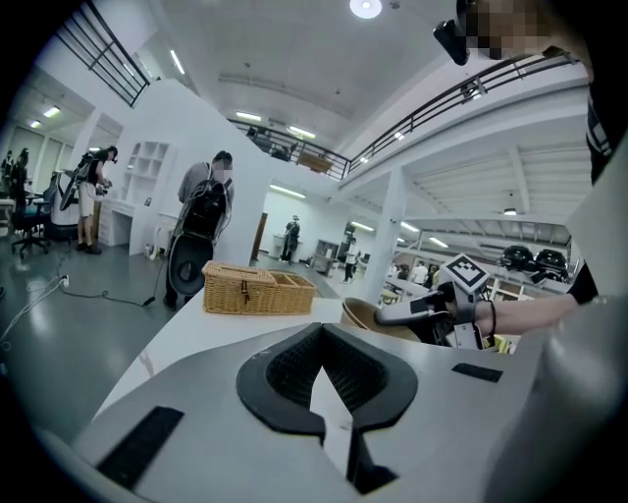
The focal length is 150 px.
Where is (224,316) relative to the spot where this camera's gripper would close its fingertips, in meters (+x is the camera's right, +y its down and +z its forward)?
(-0.228, 0.101, 0.188)

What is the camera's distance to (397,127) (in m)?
2.355

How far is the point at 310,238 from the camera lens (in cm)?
528.7

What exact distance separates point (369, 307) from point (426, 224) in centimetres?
210.2

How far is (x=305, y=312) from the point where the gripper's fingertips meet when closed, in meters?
0.358

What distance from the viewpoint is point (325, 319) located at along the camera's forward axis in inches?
17.16

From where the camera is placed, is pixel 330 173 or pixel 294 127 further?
pixel 294 127

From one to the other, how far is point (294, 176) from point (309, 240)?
2214 millimetres

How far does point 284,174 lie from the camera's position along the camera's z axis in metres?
4.008

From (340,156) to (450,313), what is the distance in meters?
5.068

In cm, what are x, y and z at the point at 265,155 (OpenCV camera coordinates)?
(-93.7, -169.6, 229.8)

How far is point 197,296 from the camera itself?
12.95 inches

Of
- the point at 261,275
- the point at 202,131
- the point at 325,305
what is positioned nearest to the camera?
the point at 261,275

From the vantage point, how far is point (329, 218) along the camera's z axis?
17.717 ft

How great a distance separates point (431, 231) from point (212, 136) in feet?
12.997

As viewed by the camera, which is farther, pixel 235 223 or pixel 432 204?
pixel 432 204

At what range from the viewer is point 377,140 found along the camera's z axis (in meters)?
3.033

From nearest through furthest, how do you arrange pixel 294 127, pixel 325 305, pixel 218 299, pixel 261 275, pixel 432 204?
pixel 218 299 → pixel 261 275 → pixel 325 305 → pixel 432 204 → pixel 294 127

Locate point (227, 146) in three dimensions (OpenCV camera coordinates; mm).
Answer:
(-1575, -1806, 2026)

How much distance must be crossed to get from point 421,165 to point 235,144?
299.0 cm

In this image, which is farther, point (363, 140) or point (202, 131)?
point (363, 140)

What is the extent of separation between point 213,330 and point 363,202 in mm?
4901

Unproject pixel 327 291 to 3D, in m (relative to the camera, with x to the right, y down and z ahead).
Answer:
(0.188, 0.835, 3.007)

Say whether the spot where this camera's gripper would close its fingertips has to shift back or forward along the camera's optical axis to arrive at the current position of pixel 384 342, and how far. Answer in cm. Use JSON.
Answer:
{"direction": "back", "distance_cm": 2.5}

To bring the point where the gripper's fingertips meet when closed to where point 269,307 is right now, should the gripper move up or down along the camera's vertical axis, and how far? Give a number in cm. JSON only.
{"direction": "down", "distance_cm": 9.4}

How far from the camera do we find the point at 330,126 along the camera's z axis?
17.945ft

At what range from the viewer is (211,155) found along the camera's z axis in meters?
1.956
